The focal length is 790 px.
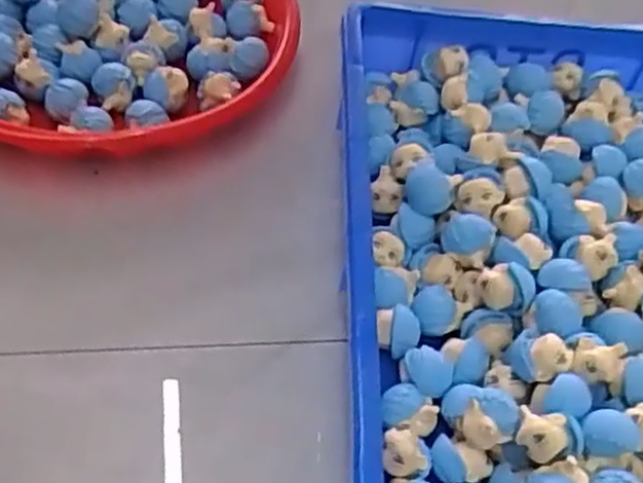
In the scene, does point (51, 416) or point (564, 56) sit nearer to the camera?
point (51, 416)

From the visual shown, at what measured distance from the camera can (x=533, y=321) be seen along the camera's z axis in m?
0.399

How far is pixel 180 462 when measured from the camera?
0.367 m

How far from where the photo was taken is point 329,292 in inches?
17.30

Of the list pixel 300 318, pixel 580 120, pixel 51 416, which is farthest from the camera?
pixel 580 120

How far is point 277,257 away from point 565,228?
0.517ft

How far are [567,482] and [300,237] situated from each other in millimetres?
203

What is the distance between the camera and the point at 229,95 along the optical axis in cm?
49.5

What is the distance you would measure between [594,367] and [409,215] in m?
0.131

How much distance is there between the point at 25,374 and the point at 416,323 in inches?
7.97

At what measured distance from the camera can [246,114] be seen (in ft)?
1.633

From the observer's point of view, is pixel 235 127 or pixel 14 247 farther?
pixel 235 127

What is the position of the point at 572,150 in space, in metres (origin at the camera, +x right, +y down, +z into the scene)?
(0.141, -0.050, 0.466)

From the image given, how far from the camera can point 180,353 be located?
0.408 meters

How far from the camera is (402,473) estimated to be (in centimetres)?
35.7

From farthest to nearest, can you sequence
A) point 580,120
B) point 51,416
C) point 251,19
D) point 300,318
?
point 251,19 > point 580,120 > point 300,318 > point 51,416

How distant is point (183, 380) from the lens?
0.398m

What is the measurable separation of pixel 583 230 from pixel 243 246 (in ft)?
0.611

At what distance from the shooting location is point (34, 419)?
38.0cm

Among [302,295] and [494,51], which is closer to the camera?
[302,295]

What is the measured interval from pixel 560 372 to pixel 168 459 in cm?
19.1

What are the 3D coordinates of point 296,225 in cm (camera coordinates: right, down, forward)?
(-1.5, -0.9, 47.1)

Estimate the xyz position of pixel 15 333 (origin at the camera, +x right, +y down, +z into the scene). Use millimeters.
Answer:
(-160, 48, 403)
